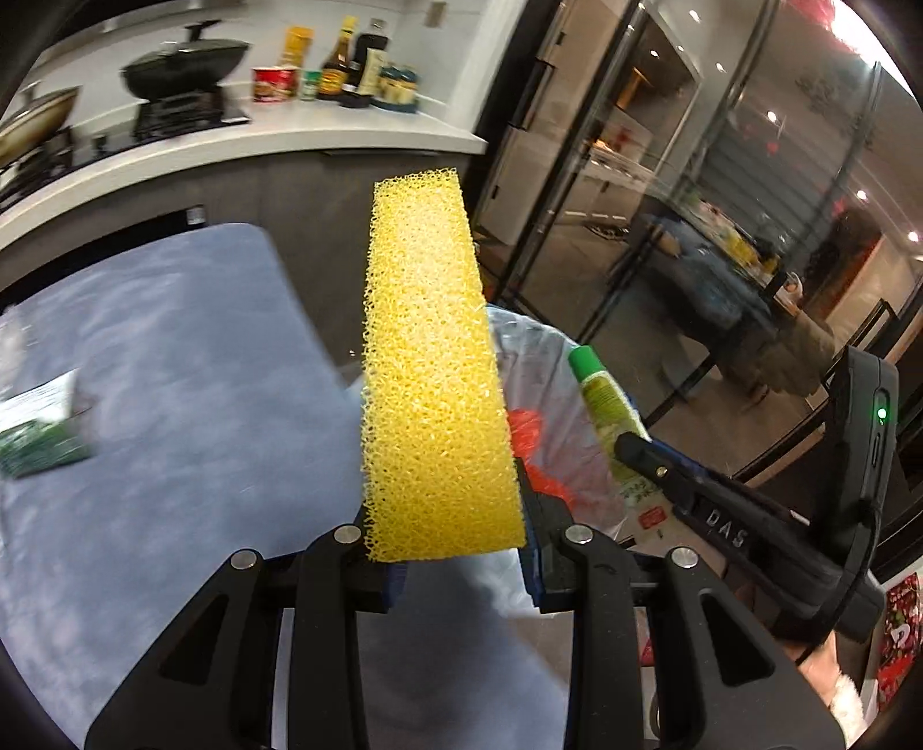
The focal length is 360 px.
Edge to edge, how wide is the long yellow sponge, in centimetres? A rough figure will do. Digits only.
3
